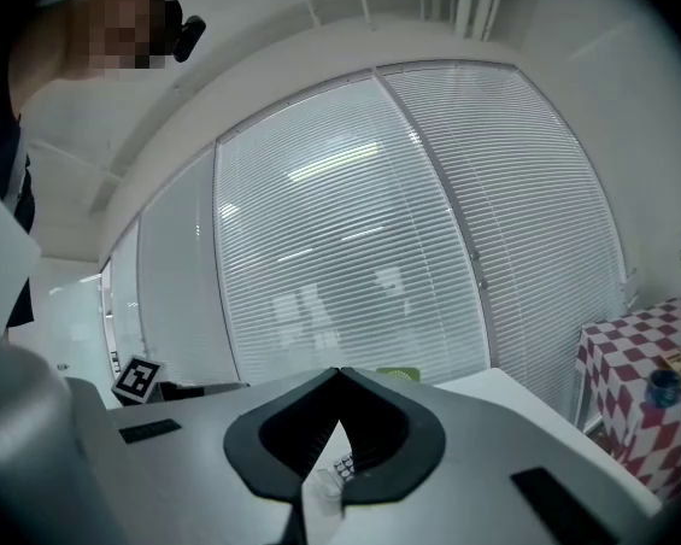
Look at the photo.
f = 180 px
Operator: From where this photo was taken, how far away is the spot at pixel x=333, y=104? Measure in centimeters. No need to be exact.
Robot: 73 centimeters
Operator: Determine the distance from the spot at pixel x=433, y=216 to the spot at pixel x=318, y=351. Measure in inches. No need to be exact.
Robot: 26 inches
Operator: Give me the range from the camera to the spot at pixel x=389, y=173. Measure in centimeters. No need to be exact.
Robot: 64 centimeters
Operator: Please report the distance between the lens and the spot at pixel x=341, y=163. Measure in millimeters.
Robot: 690 millimeters
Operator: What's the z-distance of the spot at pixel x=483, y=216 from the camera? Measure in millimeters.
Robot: 549 millimeters
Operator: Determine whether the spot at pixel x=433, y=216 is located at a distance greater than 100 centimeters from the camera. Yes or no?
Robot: no
